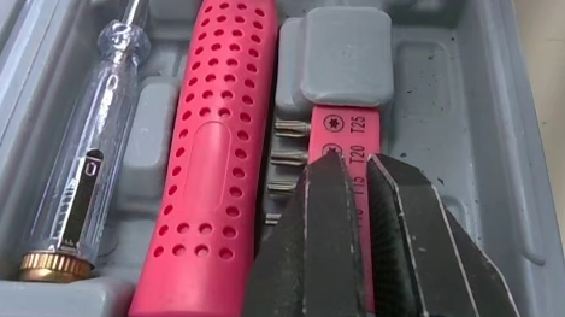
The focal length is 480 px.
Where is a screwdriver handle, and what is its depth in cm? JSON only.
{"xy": [190, 289], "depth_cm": 8.4}
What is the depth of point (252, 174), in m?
0.102
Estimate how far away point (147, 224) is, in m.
0.104
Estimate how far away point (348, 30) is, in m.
0.115
